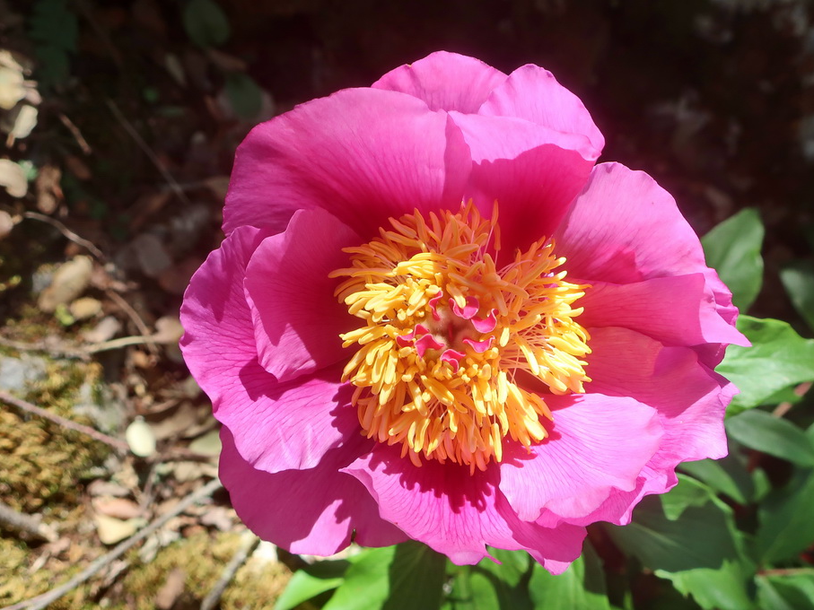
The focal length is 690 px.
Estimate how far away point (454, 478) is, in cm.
13.4
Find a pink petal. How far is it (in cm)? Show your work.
Pixel: (347, 163)
Endpoints: (231, 182), (466, 147)
Size in the image = √((466 − 231)² + (182 − 147)²) = 238 px
True size ≈ 4.2 cm
Distance = focal length × true size ÷ size in the image = 690 × 4.2 ÷ 238 = 12.2 cm
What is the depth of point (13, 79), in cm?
19.5
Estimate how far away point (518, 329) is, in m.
0.132
